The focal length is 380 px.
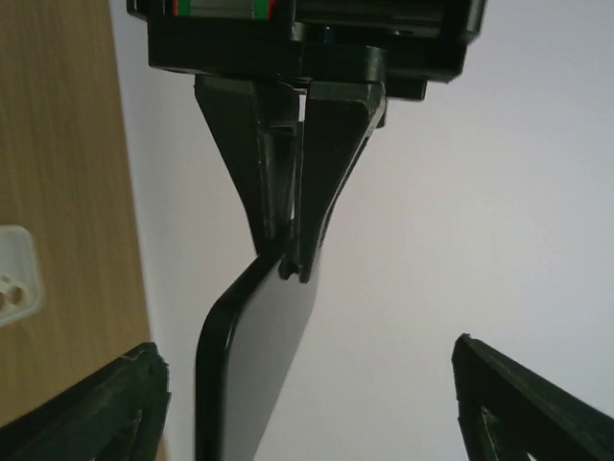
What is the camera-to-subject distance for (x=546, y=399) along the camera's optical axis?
0.205ft

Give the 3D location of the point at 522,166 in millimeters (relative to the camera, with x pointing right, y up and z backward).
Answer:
(302, 92, -526)

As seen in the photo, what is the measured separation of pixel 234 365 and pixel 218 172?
1.642 ft

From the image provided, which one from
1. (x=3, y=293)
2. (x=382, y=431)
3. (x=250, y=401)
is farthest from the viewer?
(x=382, y=431)

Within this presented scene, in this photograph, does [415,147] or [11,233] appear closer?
[11,233]

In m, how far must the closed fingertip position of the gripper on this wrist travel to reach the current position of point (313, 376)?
0.510

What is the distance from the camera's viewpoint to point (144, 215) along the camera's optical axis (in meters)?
0.572

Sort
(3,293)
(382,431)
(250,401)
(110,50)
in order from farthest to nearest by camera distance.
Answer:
(382,431) → (110,50) → (3,293) → (250,401)

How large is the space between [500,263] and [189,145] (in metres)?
0.488

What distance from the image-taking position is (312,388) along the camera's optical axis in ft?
1.873

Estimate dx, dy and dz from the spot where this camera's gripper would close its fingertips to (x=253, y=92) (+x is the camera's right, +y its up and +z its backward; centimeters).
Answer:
(-1.6, 7.3, -1.3)

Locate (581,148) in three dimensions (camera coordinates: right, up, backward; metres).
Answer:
(0.381, 0.117, -0.518)

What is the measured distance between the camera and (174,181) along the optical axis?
1.860 feet

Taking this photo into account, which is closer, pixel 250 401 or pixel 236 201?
pixel 250 401

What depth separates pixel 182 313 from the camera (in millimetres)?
577

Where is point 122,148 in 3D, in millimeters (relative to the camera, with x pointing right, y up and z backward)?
(-261, 117, -523)

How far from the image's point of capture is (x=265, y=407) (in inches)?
5.14

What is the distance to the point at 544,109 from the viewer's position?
1.700ft

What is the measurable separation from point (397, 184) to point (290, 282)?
0.435 metres

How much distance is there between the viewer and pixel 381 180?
544mm

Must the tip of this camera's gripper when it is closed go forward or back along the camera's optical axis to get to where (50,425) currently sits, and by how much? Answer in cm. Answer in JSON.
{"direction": "back", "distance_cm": 3.9}

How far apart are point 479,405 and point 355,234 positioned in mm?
471

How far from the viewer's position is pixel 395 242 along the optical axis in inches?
21.58

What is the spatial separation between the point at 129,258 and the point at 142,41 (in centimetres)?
32.7

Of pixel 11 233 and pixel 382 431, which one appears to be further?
pixel 382 431

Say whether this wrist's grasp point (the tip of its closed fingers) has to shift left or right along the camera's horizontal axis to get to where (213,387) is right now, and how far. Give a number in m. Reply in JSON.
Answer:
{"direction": "left", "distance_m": 0.022}

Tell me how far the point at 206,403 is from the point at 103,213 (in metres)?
0.445
